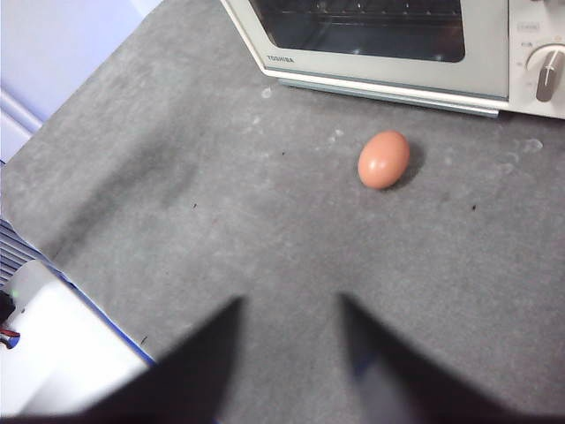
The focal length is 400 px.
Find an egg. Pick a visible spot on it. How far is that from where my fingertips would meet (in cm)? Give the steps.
Where the fingertips would meet: pixel (292, 306), depth: about 12.3 cm
Egg: pixel (383, 160), depth: about 35.1 cm
Ahead = object depth - fingertip depth = 35.1 - 12.3 = 22.8 cm
Right of the fingertips: about 8.2 cm
Down from the fingertips: about -7.4 cm
Straight-line distance = sqrt(ahead^2 + right^2 + down^2) = sqrt(22.8^2 + 8.2^2 + (-7.4)^2) = 25.3 cm
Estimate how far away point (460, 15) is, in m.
0.29
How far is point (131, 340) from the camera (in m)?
0.41
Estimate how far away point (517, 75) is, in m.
0.30
